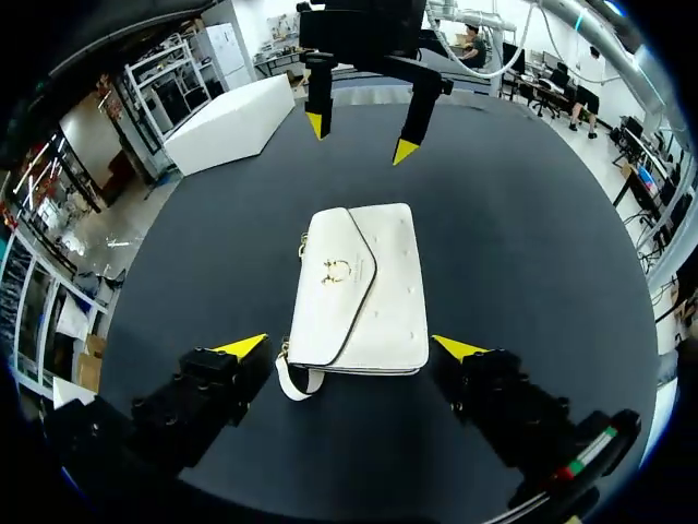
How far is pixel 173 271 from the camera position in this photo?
1.198ft

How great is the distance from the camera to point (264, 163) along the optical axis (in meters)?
0.510

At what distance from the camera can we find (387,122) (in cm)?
54.1

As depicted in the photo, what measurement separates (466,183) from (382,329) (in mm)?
328

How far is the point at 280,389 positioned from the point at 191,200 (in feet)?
1.709

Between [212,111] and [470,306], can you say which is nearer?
[470,306]

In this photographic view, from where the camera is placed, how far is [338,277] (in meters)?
0.246

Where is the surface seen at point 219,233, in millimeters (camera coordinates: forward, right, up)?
(398, -250, 53)

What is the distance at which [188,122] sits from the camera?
51.5 centimetres

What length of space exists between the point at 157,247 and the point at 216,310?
30.3 cm

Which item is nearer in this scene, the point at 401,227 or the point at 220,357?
the point at 220,357

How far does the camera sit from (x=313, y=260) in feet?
0.881

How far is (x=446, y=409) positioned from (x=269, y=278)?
29.2 cm

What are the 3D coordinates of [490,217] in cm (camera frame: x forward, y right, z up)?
(32.9, 23.6, 7.1)

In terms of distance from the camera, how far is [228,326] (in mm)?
290

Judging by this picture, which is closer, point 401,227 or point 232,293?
point 401,227

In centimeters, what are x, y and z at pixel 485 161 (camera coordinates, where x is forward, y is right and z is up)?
(41.1, 30.3, 21.9)

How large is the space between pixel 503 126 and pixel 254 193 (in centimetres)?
73.1

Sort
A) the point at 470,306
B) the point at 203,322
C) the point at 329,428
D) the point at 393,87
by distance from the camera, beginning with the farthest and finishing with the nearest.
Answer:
the point at 393,87
the point at 203,322
the point at 470,306
the point at 329,428

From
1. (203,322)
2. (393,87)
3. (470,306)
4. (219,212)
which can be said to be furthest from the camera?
(393,87)

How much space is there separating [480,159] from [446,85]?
35.3 centimetres

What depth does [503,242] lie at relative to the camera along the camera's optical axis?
11.85 inches

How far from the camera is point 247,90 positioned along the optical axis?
567 millimetres
